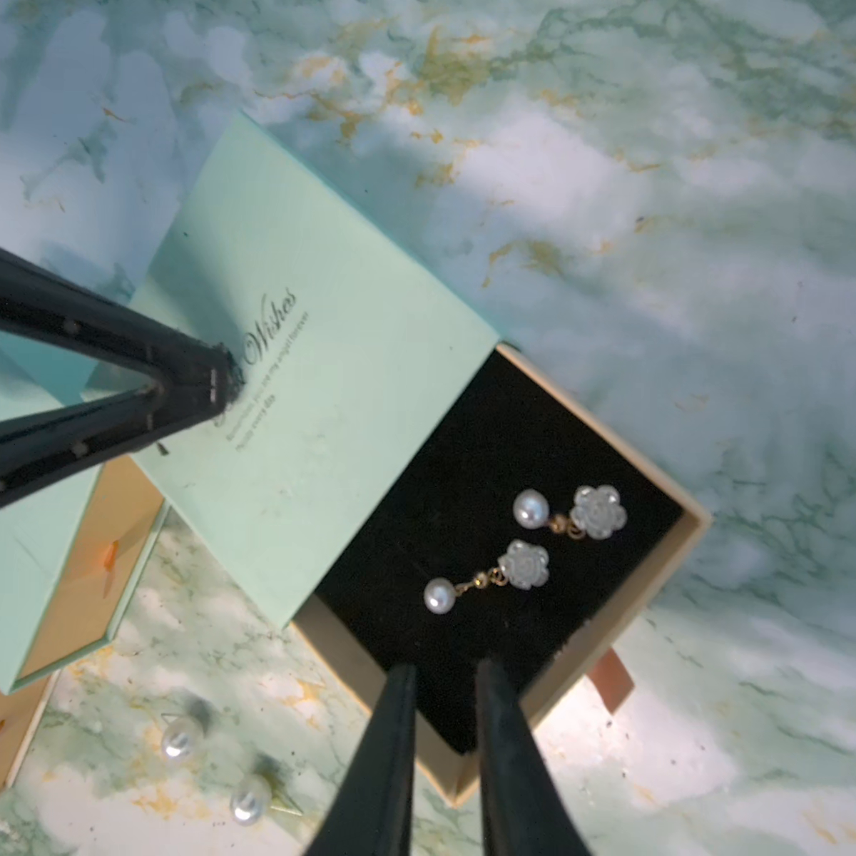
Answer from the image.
Prompt: If the photo were rotated a quarter turn counterclockwise, would the drawer seen at 655,563 end up nearer the bottom or top?
Response: top

Prompt: Which side of centre would the drawer seen at 655,563 appear on in a copy of this photo wrongly mirrored left-to-right twice, left or right?
Response: right

